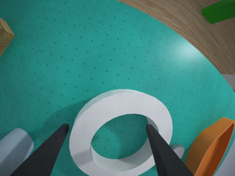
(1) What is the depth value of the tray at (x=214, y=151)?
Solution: about 8.4 inches
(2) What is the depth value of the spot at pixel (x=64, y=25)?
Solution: about 3.8 inches
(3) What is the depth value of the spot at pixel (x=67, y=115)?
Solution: about 4.2 inches
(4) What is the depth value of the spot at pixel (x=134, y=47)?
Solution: about 4.6 inches
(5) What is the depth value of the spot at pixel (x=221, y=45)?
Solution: about 45.2 inches
